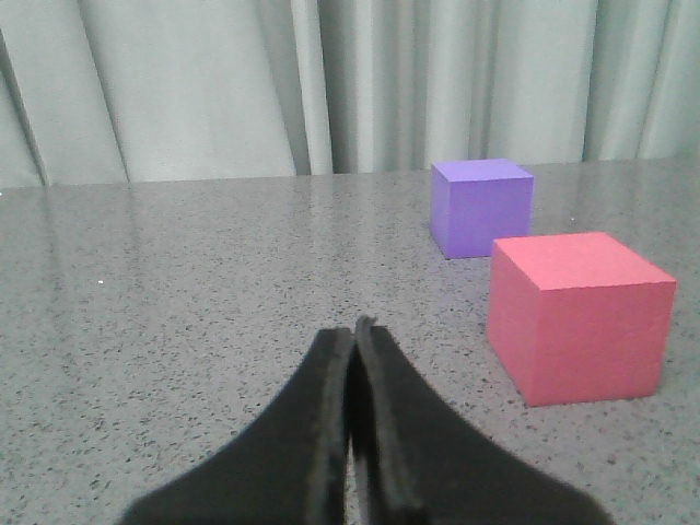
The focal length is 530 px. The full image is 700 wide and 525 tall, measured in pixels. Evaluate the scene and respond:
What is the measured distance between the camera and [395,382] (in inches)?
3.60

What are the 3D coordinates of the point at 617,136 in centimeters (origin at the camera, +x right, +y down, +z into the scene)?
(32.5, -12.4, 66.0)

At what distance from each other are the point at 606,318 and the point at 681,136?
56.0 centimetres

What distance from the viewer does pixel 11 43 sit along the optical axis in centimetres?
56.3

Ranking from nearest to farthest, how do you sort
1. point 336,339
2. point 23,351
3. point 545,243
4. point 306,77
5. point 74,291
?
1. point 336,339
2. point 545,243
3. point 23,351
4. point 74,291
5. point 306,77

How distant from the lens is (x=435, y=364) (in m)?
0.275

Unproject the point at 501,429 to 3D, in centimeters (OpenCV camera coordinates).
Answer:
(6.4, 8.1, 22.9)

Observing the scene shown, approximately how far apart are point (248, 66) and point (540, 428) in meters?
0.501

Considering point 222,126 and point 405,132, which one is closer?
point 222,126

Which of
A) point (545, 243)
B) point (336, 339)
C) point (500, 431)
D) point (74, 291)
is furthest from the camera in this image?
point (74, 291)

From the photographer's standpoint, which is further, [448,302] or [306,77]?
[306,77]

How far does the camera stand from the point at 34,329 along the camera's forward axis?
323 mm

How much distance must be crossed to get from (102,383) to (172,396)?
0.133 ft

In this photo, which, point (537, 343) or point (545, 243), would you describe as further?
point (545, 243)

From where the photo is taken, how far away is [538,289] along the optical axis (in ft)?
0.736

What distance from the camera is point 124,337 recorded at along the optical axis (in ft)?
1.019

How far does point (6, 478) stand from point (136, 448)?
0.161 ft

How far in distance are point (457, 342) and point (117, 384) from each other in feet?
0.580

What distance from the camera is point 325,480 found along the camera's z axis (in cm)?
6.5

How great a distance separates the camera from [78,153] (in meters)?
0.617

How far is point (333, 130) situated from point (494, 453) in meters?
0.615

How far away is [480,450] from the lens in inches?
2.78

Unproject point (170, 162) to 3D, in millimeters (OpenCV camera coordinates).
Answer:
(-214, -90, 638)
